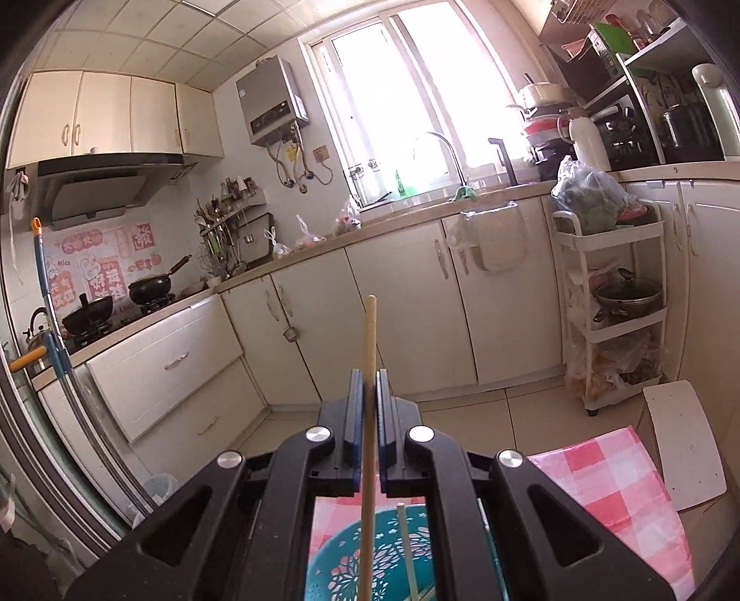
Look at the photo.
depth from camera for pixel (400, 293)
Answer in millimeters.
Maybe 1047 millimeters.
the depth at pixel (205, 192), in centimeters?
It's 166.2 centimeters away.
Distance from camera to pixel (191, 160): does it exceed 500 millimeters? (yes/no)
Yes
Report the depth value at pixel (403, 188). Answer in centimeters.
It's about 145.2 centimeters away.
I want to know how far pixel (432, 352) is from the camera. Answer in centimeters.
The depth is 109.0 centimeters.
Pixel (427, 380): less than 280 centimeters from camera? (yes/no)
Yes
